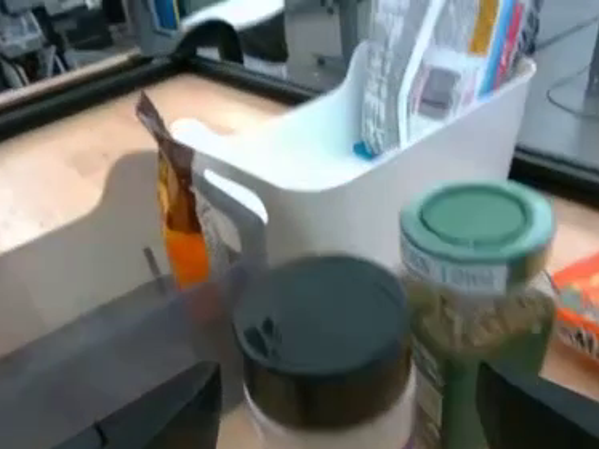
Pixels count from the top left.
Laterally, the black-capped jar @ (x=327, y=400) lies away from the gripper tips by 0.3 cm to the left.
Looking through the wrist camera, the vertical separation between the gripper's forward line and the black-capped jar @ (x=327, y=400) is 1.0 cm down.
To bring the tool in line with the green-capped jar @ (x=473, y=313), nudge it right.
